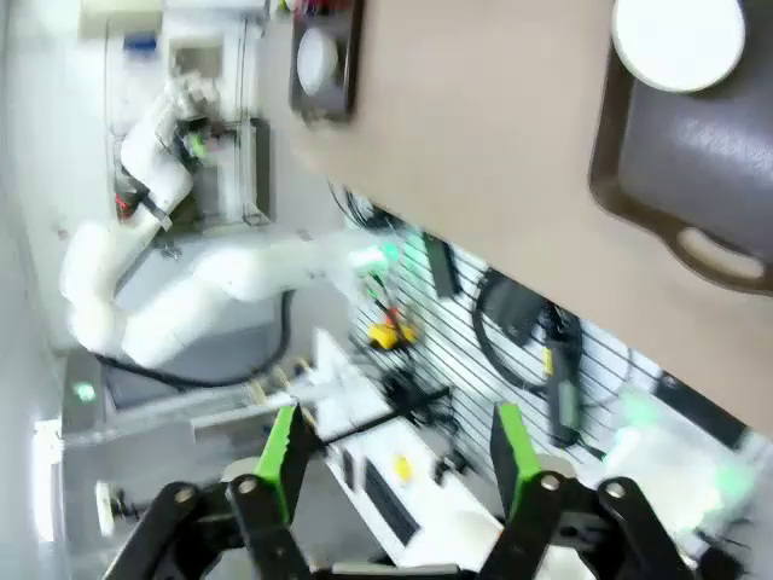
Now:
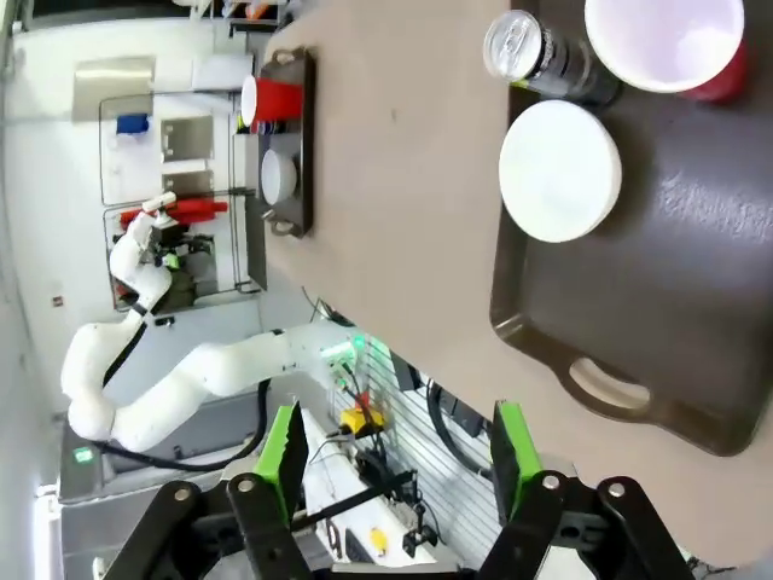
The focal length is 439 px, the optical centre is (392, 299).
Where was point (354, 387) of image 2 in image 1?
[385, 299]
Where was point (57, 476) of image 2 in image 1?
[58, 413]
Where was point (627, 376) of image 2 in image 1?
[739, 249]
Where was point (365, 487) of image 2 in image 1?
[389, 409]
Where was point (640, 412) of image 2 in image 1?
[755, 282]
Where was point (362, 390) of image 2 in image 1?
[393, 304]
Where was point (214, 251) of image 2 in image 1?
[222, 180]
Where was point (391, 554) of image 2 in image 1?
[416, 484]
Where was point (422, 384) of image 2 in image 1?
[463, 293]
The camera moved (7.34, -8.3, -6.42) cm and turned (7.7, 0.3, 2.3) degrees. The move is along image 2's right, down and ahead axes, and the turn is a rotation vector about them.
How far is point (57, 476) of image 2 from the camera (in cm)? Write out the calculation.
Same point in image 1: (58, 413)
Lens distortion: too large to triangulate
Depth by eye ≈ 333.0 cm
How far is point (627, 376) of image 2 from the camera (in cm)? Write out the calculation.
Same point in image 1: (739, 249)
Lens distortion: too large to triangulate
Depth by eye ≈ 34.6 cm
